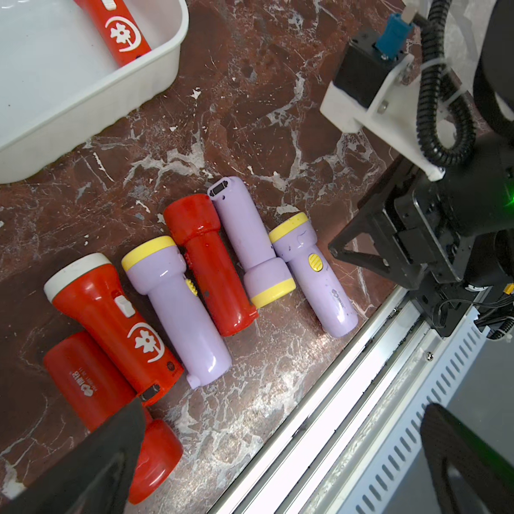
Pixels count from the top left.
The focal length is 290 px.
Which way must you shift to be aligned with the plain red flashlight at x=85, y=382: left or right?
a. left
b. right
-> a.
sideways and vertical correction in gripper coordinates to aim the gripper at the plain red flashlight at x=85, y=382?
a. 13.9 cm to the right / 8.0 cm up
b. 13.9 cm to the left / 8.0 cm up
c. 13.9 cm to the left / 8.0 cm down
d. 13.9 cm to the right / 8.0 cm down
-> c.
